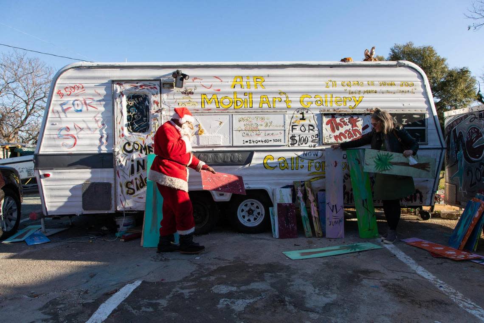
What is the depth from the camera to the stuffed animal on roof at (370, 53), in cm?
623.8
